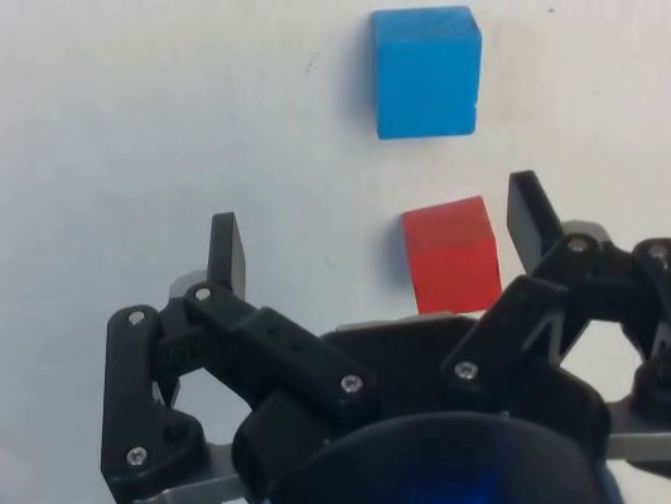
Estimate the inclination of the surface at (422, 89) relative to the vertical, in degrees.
90°
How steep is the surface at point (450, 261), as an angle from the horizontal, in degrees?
9°
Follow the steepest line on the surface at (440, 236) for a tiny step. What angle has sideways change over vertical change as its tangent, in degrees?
2°
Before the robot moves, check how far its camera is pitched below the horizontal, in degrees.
58°
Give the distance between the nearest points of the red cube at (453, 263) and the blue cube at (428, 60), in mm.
63 mm
